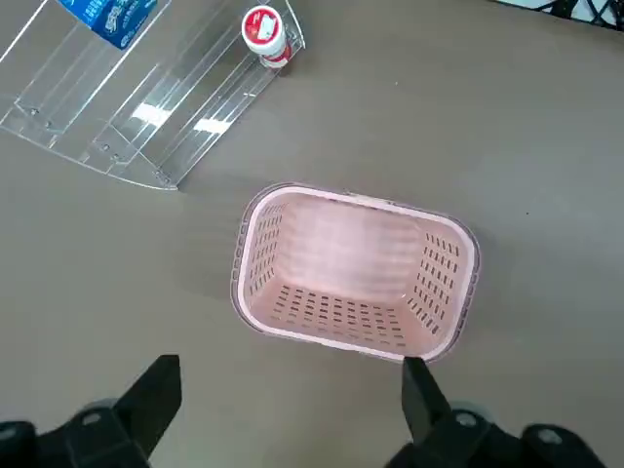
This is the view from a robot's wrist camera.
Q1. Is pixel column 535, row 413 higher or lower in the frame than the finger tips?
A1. lower

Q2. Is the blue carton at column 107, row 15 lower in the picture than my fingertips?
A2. no

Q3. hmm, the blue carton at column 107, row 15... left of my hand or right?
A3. left

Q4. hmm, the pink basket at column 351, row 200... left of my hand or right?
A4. right

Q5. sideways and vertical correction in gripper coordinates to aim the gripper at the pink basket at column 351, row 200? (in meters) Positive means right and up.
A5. (0.049, 0.059)

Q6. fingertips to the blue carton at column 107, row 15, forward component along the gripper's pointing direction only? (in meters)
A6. 0.242

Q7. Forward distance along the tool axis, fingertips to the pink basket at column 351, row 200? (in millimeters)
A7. 319

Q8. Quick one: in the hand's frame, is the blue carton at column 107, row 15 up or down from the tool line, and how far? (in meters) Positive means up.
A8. 0.242

